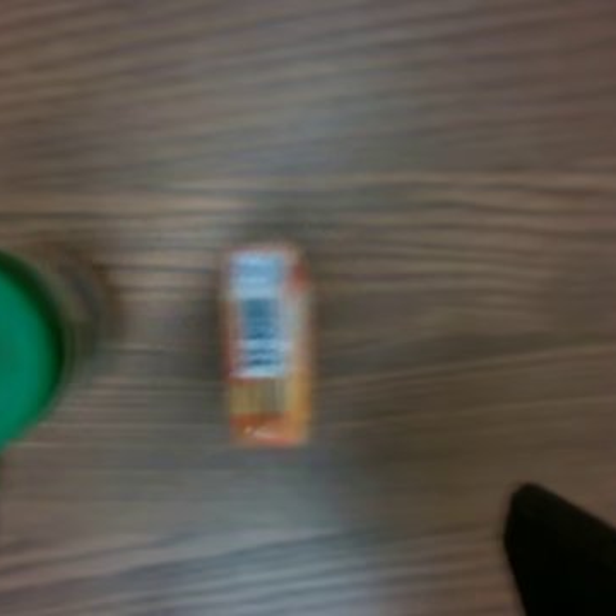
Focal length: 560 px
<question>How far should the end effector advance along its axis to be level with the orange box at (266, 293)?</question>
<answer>10.6 centimeters</answer>
